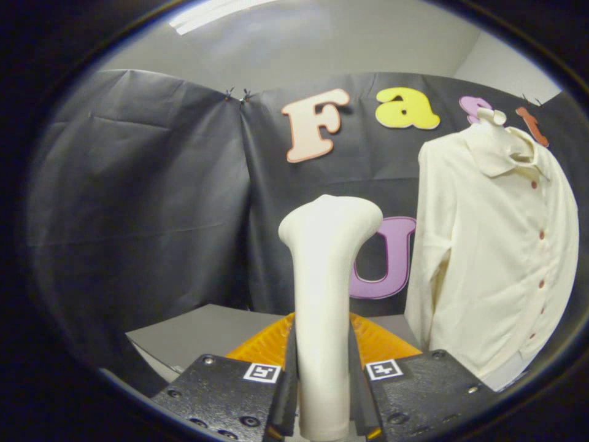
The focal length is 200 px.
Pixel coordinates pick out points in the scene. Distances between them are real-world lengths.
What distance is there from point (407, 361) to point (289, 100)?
2.945ft

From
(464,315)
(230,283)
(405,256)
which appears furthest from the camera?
(230,283)

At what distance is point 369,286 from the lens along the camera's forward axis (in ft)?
1.82

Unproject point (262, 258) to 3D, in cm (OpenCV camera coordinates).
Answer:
(-10.6, 13.5, 63.2)

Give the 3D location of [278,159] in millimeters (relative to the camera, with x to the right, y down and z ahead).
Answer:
(-62, -247, 674)

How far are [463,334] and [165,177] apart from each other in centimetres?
78.6

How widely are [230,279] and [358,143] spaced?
64.0cm

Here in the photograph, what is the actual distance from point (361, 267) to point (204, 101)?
0.92 metres

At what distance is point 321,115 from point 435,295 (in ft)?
2.32

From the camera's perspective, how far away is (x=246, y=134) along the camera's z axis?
2.328 ft

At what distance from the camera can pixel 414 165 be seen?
52.2 centimetres

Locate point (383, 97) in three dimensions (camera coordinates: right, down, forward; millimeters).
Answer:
(315, -550, 574)

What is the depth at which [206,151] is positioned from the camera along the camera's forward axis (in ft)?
1.99

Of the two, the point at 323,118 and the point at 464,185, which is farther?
the point at 323,118

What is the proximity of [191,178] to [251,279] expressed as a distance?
413 mm

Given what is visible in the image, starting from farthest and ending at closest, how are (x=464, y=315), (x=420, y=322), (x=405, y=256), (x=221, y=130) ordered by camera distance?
(x=221, y=130) → (x=405, y=256) → (x=420, y=322) → (x=464, y=315)

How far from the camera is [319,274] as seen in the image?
0.12 meters

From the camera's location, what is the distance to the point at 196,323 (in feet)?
1.22

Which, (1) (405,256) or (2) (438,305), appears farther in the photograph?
(1) (405,256)

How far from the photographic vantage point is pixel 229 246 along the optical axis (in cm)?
58.1

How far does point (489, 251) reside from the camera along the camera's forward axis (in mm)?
168

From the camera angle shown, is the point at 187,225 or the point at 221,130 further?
the point at 221,130

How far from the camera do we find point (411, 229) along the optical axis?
50.5 cm
